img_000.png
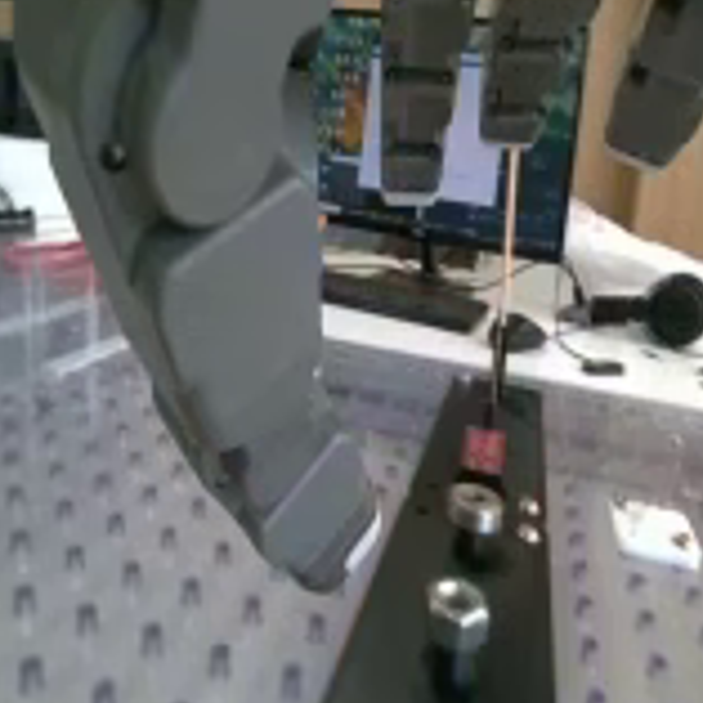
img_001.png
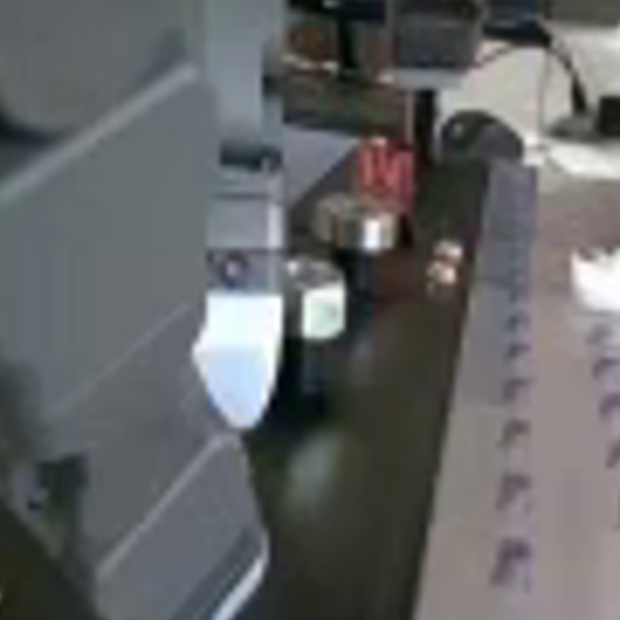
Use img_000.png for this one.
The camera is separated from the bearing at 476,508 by 25.2 cm.
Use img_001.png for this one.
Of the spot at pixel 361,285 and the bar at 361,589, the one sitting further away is the spot at pixel 361,285.
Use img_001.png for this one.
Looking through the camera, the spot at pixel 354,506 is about 16.2 cm away.
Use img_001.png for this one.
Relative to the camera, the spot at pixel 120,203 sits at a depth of 7.3 cm.
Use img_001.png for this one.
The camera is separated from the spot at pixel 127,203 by 7.3 cm.
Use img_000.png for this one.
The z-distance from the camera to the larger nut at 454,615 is 18.7 cm.
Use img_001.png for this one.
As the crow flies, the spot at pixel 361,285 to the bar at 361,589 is 13.1 cm.
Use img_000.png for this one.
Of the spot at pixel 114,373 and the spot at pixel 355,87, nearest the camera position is the spot at pixel 114,373.
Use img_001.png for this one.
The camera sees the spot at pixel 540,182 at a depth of 47.5 cm.
